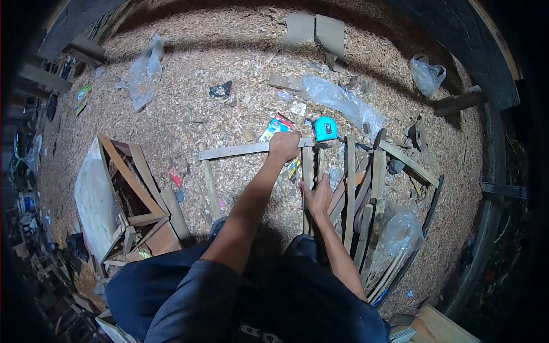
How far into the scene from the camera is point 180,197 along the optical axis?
56.3cm

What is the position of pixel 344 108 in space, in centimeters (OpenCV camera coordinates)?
(25.0, -21.3, 53.4)

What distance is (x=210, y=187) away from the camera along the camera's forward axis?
1.726 ft

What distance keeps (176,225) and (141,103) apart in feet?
1.607

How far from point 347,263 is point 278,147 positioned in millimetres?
354

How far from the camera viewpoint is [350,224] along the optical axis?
0.504m

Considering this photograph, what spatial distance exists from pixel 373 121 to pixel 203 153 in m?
0.599

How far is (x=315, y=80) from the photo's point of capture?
541mm

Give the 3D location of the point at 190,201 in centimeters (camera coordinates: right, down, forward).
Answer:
(-27.3, 10.1, 55.5)

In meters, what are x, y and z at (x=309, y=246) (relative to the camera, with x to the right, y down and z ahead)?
(0.121, 0.231, 0.502)

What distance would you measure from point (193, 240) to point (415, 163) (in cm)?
85.7

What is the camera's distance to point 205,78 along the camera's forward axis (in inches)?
20.91

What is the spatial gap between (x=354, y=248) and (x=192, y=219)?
574 mm

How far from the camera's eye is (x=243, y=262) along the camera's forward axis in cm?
23.8

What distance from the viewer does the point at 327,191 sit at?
1.569ft

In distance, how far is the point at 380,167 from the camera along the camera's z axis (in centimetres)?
47.8

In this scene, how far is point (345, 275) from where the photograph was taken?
334 millimetres

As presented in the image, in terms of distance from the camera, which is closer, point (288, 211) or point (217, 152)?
point (217, 152)

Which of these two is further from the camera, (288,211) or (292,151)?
(288,211)

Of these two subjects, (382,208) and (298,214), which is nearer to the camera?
(382,208)

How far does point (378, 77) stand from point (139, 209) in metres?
1.057
